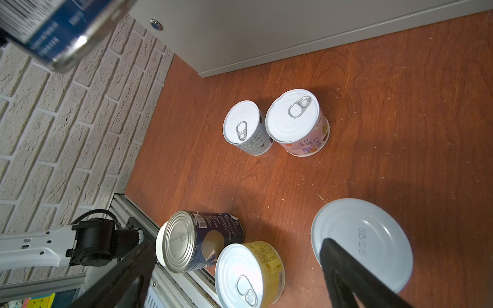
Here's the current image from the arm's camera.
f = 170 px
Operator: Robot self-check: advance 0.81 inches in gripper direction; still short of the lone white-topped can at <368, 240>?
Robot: yep
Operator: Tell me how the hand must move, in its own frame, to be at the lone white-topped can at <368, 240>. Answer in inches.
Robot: right by 4.7, down by 1.9 and forward by 1.6
